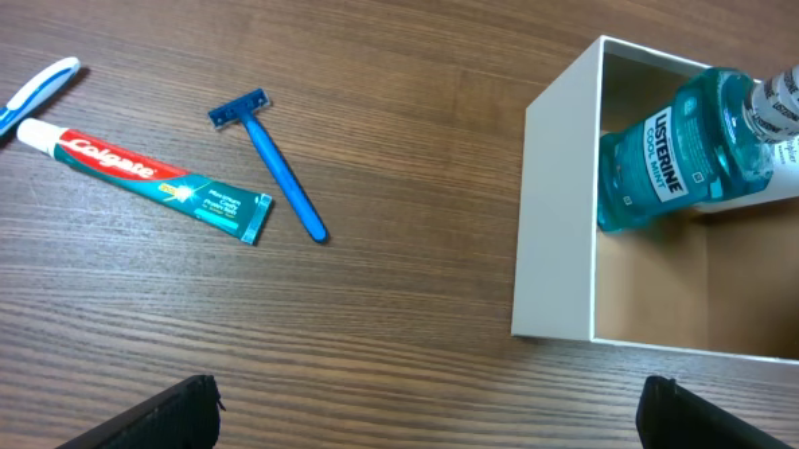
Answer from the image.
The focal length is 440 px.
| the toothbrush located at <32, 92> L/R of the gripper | Left. |
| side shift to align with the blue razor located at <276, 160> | 0.103 m left. |
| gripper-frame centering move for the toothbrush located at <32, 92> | 0.245 m left, 0.039 m up. |
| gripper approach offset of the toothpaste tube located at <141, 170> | 0.190 m. |
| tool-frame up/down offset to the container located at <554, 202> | 0.029 m down. |
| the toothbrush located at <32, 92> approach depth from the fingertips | 0.209 m. |
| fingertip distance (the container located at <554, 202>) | 0.215 m. |
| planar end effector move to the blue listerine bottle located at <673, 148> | 0.145 m right, 0.009 m up. |
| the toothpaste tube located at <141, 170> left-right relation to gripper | Left. |
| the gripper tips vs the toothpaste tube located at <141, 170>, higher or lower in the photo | Lower. |
